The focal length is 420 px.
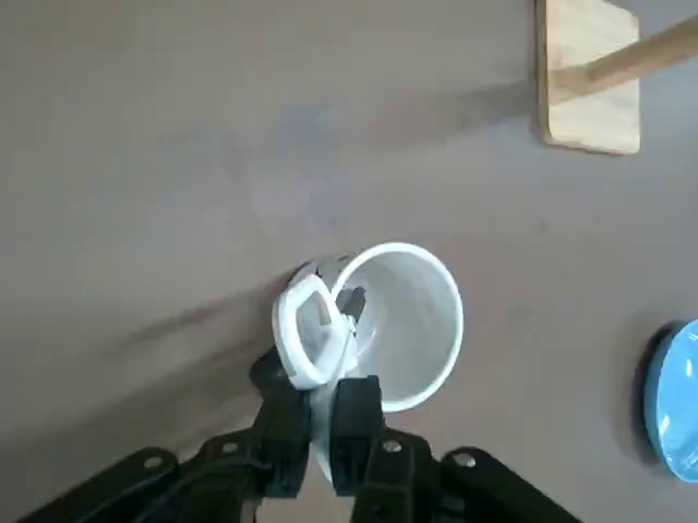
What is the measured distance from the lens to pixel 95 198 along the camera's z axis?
0.807ft

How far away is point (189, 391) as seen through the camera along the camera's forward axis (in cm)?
26.9

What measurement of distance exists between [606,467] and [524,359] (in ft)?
0.624

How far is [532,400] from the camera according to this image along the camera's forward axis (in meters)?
0.415

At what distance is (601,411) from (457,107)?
14.43 inches

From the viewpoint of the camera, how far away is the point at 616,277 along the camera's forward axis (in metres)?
0.481

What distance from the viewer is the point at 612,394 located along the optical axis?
47.4 cm

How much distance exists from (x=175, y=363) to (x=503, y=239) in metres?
0.300

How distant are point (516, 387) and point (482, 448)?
66 millimetres

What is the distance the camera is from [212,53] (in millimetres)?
277

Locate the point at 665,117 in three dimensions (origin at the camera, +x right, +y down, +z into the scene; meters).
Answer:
(0.399, -0.190, 0.533)

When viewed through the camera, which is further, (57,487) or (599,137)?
(599,137)

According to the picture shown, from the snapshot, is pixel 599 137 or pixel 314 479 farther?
pixel 599 137

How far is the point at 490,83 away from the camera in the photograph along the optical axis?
393mm

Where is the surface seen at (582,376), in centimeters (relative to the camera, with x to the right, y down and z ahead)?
(24.8, 11.9, 45.1)

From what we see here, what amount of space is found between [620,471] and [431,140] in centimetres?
43.7

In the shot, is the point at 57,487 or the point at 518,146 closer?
the point at 57,487

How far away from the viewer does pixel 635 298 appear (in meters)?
0.498

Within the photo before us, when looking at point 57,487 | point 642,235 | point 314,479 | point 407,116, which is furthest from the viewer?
point 642,235

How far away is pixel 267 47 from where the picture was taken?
0.967 ft

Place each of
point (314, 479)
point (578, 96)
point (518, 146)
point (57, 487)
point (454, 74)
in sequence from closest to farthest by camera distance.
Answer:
point (57, 487)
point (314, 479)
point (454, 74)
point (518, 146)
point (578, 96)

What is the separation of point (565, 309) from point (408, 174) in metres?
0.232

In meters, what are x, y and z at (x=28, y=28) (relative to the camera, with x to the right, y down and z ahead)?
(-0.179, -0.131, 0.232)
